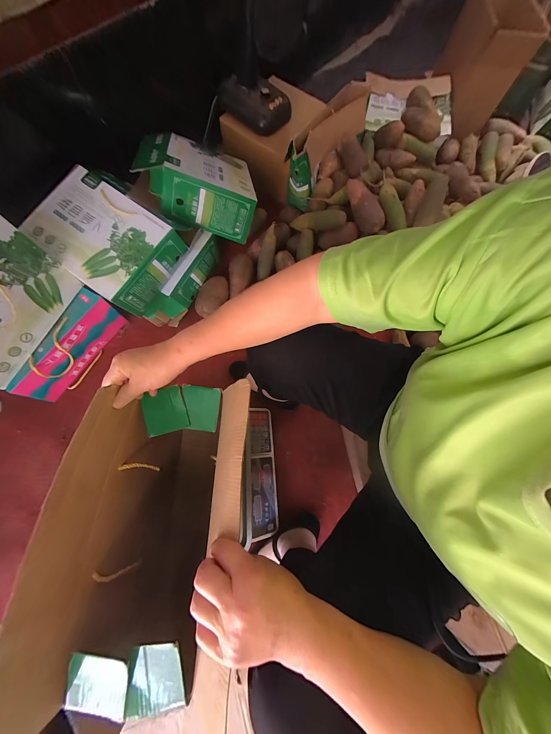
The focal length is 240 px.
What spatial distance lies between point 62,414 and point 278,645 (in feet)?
2.800

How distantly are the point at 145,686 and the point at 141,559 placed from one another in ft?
0.541

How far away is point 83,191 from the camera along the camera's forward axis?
2.250 feet

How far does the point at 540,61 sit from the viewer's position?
3.630ft

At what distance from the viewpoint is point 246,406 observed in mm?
308

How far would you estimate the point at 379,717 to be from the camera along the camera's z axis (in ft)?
0.649

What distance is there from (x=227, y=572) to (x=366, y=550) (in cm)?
29.2

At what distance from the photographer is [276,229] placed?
0.889m

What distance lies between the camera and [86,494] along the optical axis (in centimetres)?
31.0

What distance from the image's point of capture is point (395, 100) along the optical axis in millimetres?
1011

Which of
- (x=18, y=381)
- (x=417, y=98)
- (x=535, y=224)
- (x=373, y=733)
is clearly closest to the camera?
(x=535, y=224)

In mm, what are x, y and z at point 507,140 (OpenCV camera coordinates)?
(915, -894, 950)

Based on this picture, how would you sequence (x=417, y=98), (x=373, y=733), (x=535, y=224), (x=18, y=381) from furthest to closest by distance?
(x=417, y=98) → (x=18, y=381) → (x=373, y=733) → (x=535, y=224)

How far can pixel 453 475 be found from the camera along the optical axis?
227 mm

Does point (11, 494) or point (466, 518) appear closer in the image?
point (466, 518)

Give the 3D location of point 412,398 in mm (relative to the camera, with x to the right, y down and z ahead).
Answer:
(161, 37, 283)

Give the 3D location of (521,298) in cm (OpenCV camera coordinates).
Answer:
(16.4, -4.6, 16.0)

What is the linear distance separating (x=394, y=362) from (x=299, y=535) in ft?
1.484

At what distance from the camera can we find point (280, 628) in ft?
0.704

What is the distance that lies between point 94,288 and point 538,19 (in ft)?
7.238

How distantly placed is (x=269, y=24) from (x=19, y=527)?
5.258 feet

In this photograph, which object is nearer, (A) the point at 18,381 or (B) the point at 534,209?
(B) the point at 534,209

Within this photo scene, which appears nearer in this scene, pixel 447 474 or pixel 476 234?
pixel 476 234
